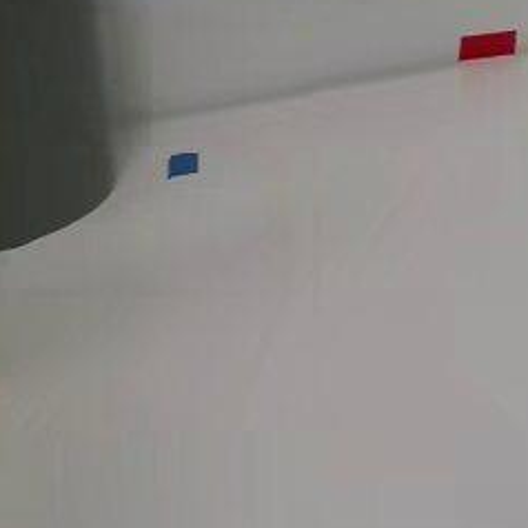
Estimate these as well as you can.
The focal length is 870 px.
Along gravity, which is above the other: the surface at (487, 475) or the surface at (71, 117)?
surface at (71, 117)
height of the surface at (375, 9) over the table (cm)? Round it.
5
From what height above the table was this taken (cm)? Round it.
19
